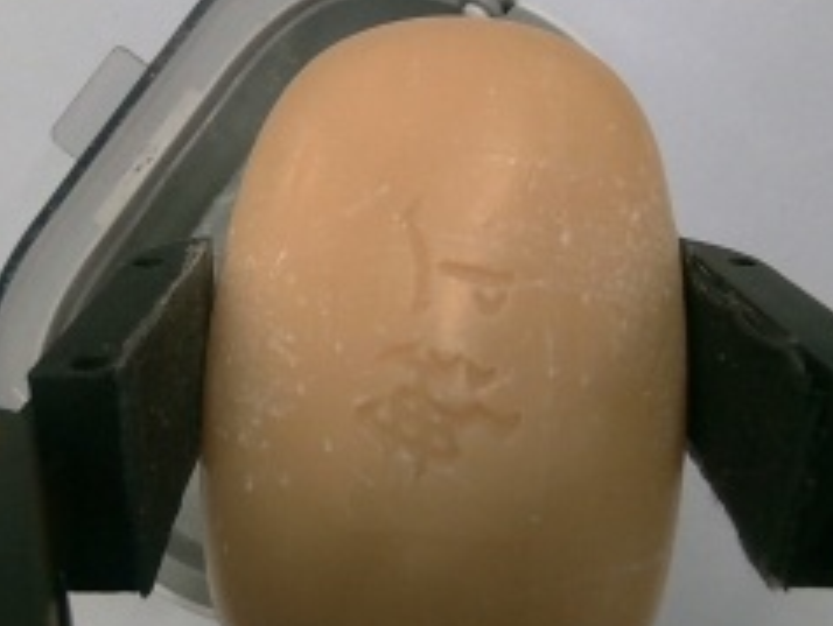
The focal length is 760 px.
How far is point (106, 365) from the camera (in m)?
0.073
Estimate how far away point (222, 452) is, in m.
0.088
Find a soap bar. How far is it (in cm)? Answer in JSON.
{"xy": [442, 407], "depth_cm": 7.8}
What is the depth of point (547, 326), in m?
0.081
